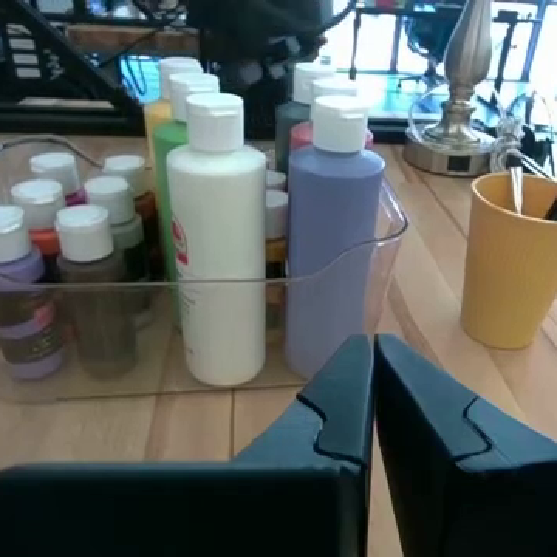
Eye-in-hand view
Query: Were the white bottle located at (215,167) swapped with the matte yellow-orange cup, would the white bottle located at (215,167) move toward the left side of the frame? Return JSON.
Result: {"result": "no"}
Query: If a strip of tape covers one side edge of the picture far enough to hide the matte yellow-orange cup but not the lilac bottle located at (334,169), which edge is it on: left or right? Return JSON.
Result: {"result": "right"}
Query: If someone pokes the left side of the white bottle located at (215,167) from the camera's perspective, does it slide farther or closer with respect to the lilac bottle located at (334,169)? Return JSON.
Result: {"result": "closer"}
